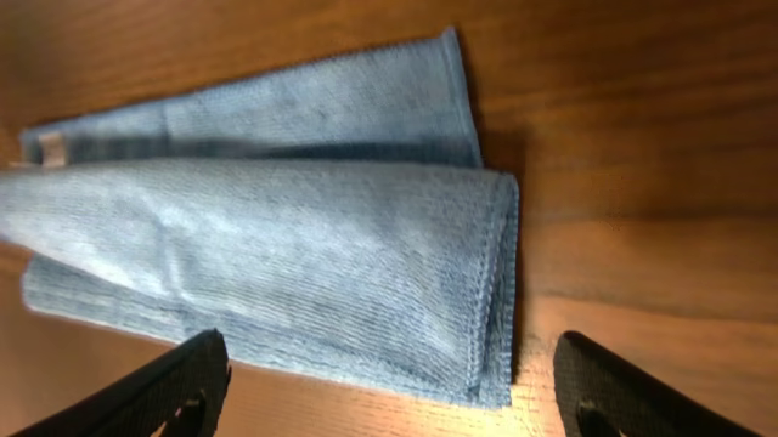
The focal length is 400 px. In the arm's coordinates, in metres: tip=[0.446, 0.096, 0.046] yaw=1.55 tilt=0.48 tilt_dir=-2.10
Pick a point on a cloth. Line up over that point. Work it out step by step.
Cloth: at (274, 206)
Spot straight below the gripper: (426, 311)
Gap right in the picture ~ -0.060 m
Gap up in the picture ~ 0.028 m
Picture right, in the arm's axes = (cos(yaw), sin(yaw)) = (cos(1.55), sin(1.55)) = (0.021, 1.000)
Picture up, in the arm's axes = (-sin(yaw), cos(yaw)) = (-1.000, 0.021)
Move = gap right * picture right + gap up * picture up = -0.060 * (0.021, 1.000) + 0.028 * (-1.000, 0.021) = (-0.029, -0.059) m
Goal = tip + move = (0.446, 0.096) + (-0.029, -0.059) = (0.417, 0.037) m
Distance to move = sqrt((-0.029)**2 + (-0.059)**2) = 0.066 m
Lined up already (within 0.02 m)? 0.066 >= 0.02, so no
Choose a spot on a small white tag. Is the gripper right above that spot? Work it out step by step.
Small white tag: at (52, 140)
Spot straight below the gripper: (426, 311)
Gap right in the picture ~ -0.252 m
Gap up in the picture ~ 0.051 m
Picture right, in the arm's axes = (cos(yaw), sin(yaw)) = (cos(1.55), sin(1.55)) = (0.021, 1.000)
Picture up, in the arm's axes = (-sin(yaw), cos(yaw)) = (-1.000, 0.021)
Move = gap right * picture right + gap up * picture up = -0.252 * (0.021, 1.000) + 0.051 * (-1.000, 0.021) = (-0.056, -0.251) m
Goal = tip + move = (0.446, 0.096) + (-0.056, -0.251) = (0.390, -0.155) m
Distance to move = sqrt((-0.056)**2 + (-0.251)**2) = 0.257 m
Lined up (within 0.02 m)? 0.257 >= 0.02, so no
